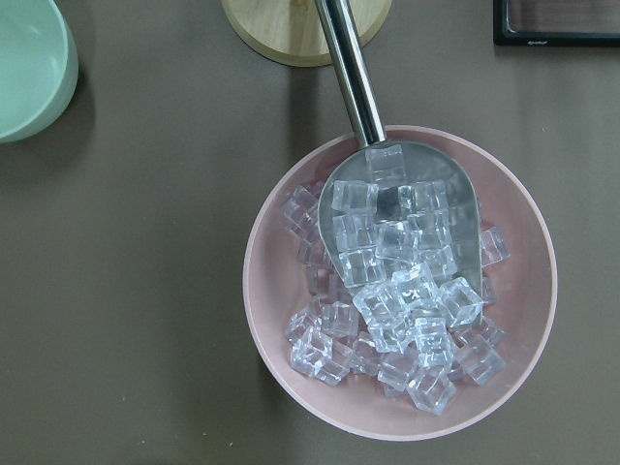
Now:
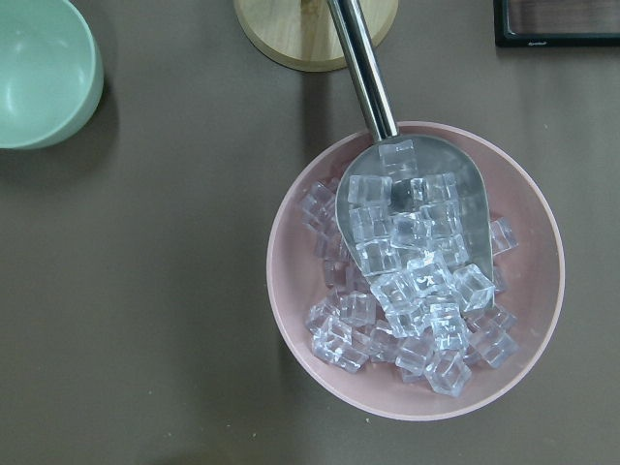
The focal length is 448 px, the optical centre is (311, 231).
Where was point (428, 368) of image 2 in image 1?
[411, 384]
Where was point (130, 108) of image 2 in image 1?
[107, 101]
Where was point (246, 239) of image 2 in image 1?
[227, 242]
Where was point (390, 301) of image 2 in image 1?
[373, 314]
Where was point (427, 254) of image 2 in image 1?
[414, 266]
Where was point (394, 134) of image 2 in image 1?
[381, 139]
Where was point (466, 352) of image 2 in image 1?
[451, 367]
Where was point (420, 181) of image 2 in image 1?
[409, 189]
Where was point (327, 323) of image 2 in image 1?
[307, 334]
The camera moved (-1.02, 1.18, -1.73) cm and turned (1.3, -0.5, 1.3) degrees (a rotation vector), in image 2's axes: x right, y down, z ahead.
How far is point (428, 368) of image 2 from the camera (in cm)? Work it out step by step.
Match in image 1: (411, 384)
Lens distortion: small
Without the rotation = (411, 384) rotated by (-1.3, 0.5, -1.3) degrees = (420, 393)
Disparity in y = 393 - 368 = 25 px
Pixels from centre = 393 - 231 = 162 px
Depth = (focal length * move down - pixels from centre * move ahead) / disparity = (448 * 1.18 - 162 * (-1.73)) / 25 = (528.64 - (-280.26)) / 25 = 808.9 / 25 = 32.4 cm
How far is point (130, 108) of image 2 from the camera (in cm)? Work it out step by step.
Match in image 1: (107, 101)
Lens distortion: small
Without the rotation = (107, 101) rotated by (-1.3, 0.5, -1.3) degrees = (110, 117)
Disparity in x = 110 - 130 = -20 px
Pixels from centre = 110 - 311 = -201 px
Depth = (focal length * move right - pixels from centre * move ahead) / disparity = (448 * (-1.02) - (-201) * (-1.73)) / (-20) = (-456.96 - 347.73) / (-20) = -804.69 / (-20) = 40.2 cm
